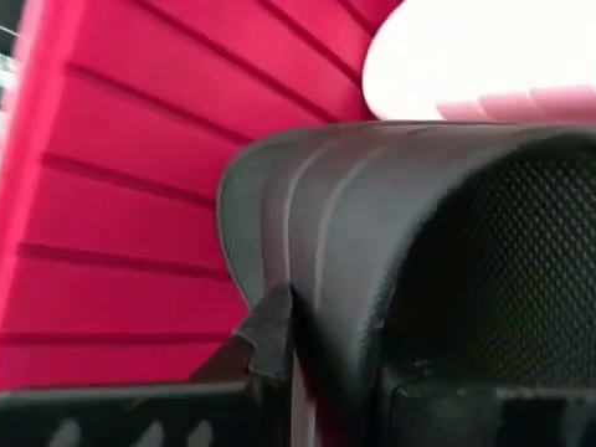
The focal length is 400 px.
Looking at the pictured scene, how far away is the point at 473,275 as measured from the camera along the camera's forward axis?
0.130 metres

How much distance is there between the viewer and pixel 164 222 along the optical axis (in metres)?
0.164

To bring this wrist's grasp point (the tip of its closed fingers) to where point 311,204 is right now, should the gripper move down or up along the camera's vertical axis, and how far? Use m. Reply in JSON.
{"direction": "up", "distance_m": 0.025}

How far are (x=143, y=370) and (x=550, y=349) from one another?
0.148 metres

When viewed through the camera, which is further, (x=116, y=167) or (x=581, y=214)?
(x=116, y=167)

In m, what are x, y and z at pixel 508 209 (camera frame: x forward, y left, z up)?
(0.122, -0.061, 0.004)

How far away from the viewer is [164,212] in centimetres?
16.4

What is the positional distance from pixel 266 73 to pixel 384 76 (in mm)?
70

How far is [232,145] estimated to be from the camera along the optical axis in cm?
18.4

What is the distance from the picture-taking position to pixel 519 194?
0.119 m

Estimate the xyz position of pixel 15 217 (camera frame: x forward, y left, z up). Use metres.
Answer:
(0.127, 0.095, 0.002)

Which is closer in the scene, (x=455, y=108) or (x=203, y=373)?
(x=203, y=373)

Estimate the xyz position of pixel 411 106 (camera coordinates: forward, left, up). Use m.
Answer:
(0.213, -0.058, 0.061)

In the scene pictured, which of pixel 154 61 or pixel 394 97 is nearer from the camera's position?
pixel 154 61

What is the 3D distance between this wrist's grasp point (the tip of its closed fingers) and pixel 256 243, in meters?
0.053

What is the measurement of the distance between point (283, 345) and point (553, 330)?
9.3 centimetres

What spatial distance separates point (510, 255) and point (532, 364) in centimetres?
3.3

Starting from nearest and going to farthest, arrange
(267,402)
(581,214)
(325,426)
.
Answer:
1. (267,402)
2. (325,426)
3. (581,214)

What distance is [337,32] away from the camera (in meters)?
0.222

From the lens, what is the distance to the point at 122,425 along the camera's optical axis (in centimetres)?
3.4

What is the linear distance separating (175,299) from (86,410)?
14.3cm

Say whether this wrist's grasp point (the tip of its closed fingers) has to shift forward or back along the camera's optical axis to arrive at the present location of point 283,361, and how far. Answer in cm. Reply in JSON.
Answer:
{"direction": "back", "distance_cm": 4.6}

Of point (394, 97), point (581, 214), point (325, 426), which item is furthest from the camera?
point (394, 97)

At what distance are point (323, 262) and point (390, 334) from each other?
2.2cm

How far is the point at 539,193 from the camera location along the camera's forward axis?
11.7cm

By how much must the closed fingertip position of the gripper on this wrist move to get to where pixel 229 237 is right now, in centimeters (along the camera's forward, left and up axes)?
(6.3, 3.3, 1.4)

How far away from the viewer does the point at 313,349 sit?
90 millimetres
